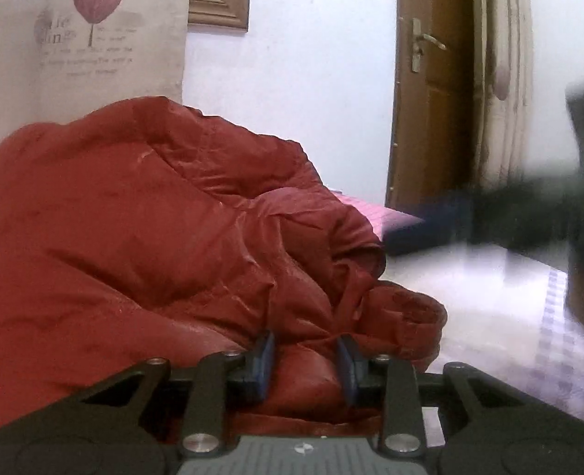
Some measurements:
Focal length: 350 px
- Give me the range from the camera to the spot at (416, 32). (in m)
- Approximately 0.888 m.
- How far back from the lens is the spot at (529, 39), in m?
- Around 1.112 m.
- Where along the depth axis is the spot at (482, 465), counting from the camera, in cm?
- I'd say 4.6 cm.
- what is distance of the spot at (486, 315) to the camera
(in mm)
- Close to 273 mm.
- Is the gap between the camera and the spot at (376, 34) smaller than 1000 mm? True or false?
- True.
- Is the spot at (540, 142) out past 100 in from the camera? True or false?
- False.
